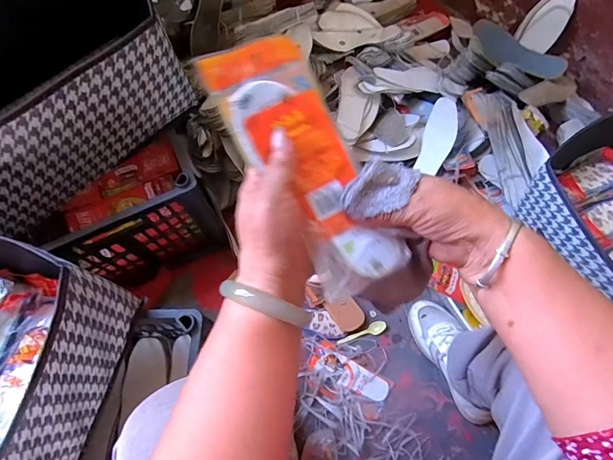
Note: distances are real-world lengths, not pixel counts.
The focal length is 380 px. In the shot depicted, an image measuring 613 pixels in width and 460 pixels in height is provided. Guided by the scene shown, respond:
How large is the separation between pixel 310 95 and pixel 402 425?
652 mm

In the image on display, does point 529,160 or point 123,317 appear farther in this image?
point 529,160

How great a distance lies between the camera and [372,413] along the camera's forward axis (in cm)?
72.0

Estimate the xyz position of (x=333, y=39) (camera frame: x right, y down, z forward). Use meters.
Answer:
(0.069, -0.470, 0.925)

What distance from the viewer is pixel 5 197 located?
0.56 meters

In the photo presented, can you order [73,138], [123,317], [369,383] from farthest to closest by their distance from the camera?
[369,383] → [73,138] → [123,317]

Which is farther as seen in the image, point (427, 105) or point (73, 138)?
point (427, 105)

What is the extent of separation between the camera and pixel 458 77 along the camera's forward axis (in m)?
0.87

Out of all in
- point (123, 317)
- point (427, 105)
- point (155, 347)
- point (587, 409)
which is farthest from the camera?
point (427, 105)

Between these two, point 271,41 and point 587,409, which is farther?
point 271,41

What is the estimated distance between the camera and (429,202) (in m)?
0.29

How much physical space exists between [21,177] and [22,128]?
3.15 inches

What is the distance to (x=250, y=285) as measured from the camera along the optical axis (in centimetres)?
28.0

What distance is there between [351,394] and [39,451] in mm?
507

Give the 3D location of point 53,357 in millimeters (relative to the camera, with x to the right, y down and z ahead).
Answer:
(-246, 125, 376)

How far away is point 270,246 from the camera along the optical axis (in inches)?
10.84

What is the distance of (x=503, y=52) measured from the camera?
3.087 ft

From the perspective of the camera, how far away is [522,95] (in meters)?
0.86

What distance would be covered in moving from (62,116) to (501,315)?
60.2cm

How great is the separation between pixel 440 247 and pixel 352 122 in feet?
1.80

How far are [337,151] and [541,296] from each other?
0.19 meters

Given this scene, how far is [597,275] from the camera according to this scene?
51.0 centimetres

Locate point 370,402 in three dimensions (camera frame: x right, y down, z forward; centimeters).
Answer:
(12.6, 33.8, 72.9)
